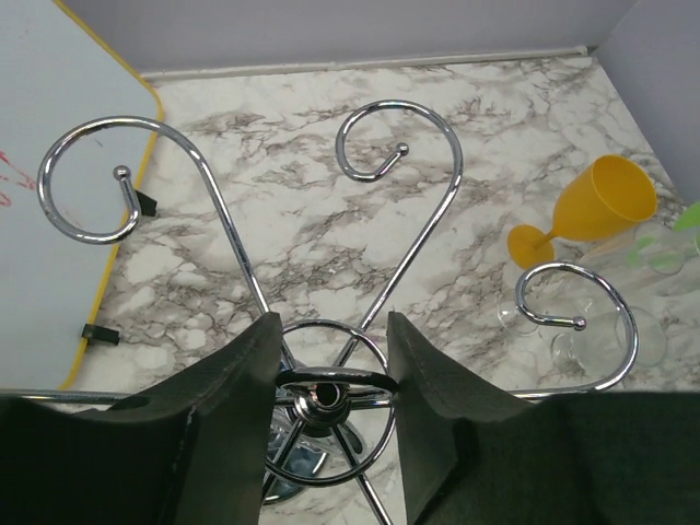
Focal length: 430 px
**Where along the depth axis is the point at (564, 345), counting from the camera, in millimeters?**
563 millimeters.

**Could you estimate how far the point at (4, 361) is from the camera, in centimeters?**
34.2 centimeters.

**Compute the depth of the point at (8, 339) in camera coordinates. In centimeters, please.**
34.5 centimeters.

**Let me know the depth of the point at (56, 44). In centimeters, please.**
39.7 centimeters.

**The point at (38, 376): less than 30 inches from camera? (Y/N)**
Y.

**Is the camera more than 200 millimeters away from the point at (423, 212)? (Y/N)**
Y.

